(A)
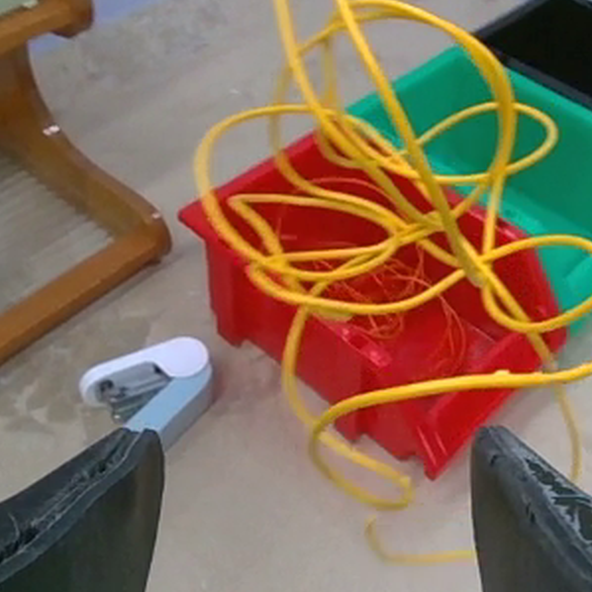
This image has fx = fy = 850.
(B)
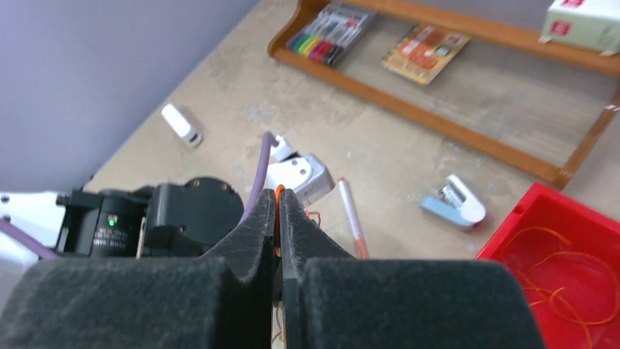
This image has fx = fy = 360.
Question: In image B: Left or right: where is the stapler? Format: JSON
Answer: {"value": "right"}

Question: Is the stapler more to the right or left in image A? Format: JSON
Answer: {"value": "left"}

